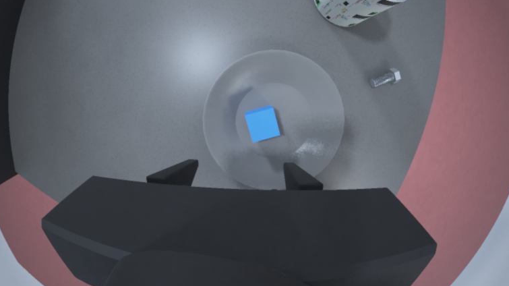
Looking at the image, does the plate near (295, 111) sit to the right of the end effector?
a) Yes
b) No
a)
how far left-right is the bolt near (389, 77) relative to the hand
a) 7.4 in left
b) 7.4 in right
b)
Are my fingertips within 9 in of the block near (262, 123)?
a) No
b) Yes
b)
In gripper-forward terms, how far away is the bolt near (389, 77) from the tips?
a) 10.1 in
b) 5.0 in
b)
